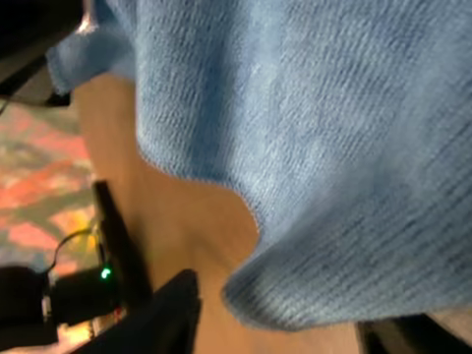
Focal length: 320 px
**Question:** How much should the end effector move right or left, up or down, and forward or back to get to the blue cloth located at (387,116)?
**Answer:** 2.7 centimeters to the right; 5.2 centimeters up; 0.4 centimeters forward.

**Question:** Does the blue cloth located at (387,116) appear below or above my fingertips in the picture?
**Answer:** Above.

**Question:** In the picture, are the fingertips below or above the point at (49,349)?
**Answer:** Above.

